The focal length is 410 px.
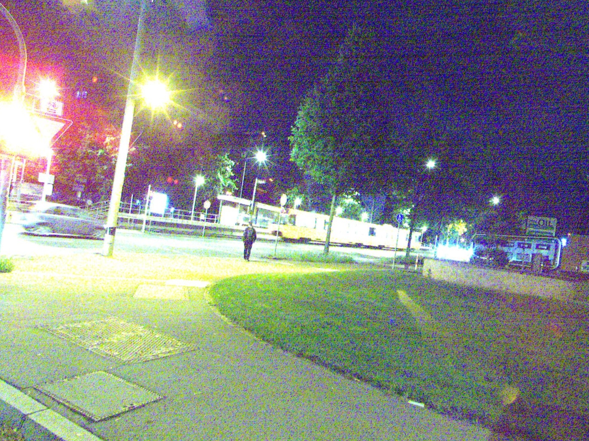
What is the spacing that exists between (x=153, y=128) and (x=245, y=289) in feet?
227

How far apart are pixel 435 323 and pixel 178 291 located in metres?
5.01

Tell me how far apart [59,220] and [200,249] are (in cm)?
669

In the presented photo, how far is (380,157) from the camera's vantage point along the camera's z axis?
23295 millimetres

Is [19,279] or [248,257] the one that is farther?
[248,257]

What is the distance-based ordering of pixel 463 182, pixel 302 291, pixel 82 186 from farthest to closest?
1. pixel 82 186
2. pixel 463 182
3. pixel 302 291

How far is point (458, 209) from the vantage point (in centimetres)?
4297

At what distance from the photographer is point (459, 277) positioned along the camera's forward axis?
784 centimetres

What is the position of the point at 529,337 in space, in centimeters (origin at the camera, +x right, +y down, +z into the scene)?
(308, 147, 517)

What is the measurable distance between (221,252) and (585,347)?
774 inches

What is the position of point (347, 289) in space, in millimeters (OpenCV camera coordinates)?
(984, 1224, 7437)

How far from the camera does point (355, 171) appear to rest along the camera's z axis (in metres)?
24.7

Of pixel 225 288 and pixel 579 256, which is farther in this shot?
pixel 579 256

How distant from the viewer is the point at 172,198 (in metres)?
67.0

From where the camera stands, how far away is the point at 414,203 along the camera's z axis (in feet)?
114

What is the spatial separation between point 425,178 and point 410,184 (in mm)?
1341

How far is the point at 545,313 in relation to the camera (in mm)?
5885

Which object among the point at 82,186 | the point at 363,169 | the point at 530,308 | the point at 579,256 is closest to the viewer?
the point at 530,308

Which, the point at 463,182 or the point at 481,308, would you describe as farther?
the point at 463,182

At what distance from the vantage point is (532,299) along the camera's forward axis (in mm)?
6492

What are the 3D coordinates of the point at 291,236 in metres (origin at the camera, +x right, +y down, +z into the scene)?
(-0.22, 1.62, 43.81)

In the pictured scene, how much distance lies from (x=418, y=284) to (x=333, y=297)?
1.63 metres

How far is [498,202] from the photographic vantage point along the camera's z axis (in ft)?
188
